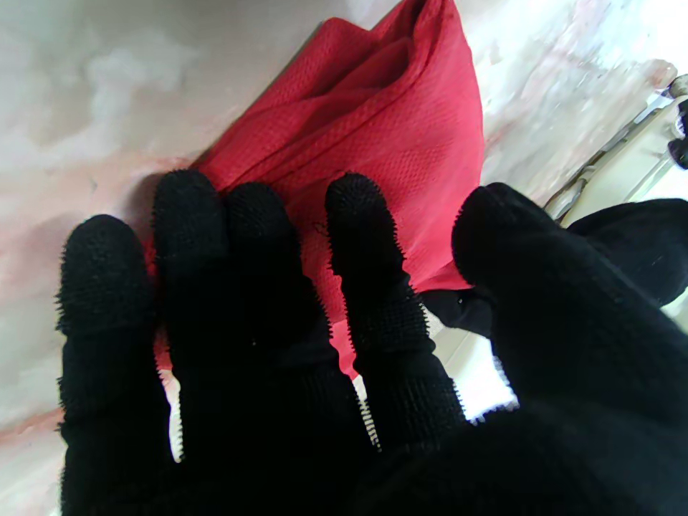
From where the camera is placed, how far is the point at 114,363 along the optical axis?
87 millimetres

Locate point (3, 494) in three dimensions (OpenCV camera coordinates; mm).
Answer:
(-141, 98, 149)

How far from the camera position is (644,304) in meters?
0.065

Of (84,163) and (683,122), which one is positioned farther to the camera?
(683,122)

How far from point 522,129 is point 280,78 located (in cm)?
23.6

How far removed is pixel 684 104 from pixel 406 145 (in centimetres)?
19.2

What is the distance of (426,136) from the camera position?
138 mm

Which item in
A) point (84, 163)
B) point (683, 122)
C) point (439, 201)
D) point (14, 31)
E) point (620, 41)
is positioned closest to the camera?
point (14, 31)

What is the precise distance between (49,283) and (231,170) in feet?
0.203

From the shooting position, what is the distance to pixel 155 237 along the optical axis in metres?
0.097

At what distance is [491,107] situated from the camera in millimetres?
236

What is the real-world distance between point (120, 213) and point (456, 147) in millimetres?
117

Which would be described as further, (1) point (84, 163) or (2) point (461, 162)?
(2) point (461, 162)

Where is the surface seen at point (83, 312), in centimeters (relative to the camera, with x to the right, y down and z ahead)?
(-6.1, 1.3, 8.6)

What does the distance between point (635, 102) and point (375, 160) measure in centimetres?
56.2

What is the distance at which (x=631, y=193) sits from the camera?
0.508 metres

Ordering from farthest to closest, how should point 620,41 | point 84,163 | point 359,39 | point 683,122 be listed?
point 620,41 > point 683,122 > point 359,39 > point 84,163

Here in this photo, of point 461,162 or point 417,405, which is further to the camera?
point 461,162

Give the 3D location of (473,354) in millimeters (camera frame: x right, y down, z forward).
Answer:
(197, 148, 617)

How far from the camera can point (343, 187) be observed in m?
0.107

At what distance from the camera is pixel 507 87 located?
23.3 centimetres

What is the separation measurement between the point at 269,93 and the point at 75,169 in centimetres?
5.7

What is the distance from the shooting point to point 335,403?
3.65 inches
